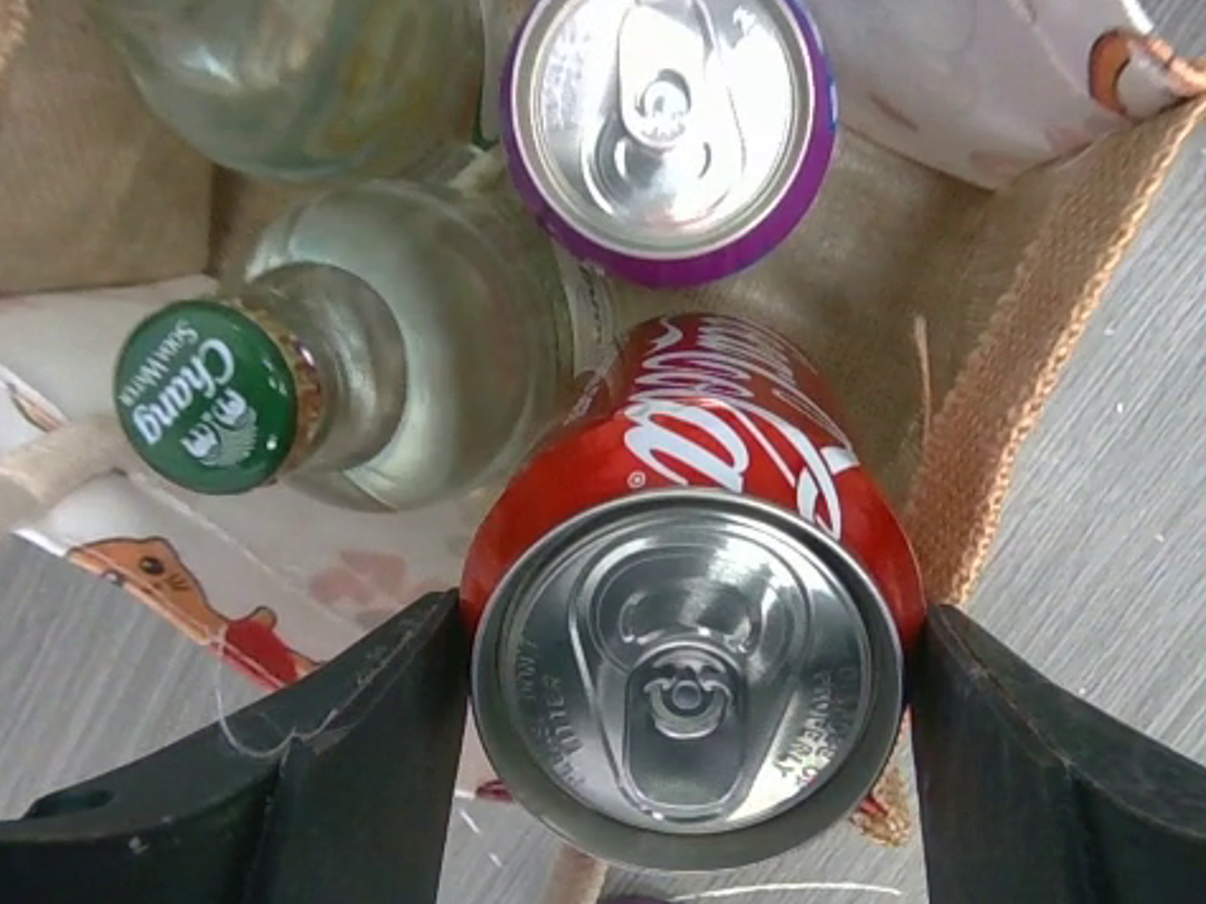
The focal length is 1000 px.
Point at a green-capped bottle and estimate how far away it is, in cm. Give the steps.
Pixel: (404, 336)
Edge pixels: (267, 231), (463, 491)
Span in the image = sqrt((463 - 267)^2 + (491 - 231)^2) = 326 px
Actual span: about 5.8 cm
Distance from the camera = focal length * actual span / span in the image = 1000 * 5.8 / 326 = 17.8 cm
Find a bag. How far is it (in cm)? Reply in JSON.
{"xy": [1004, 64], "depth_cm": 17.7}
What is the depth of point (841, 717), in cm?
12.7
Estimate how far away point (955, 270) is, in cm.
29.0
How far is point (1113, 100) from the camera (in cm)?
15.3
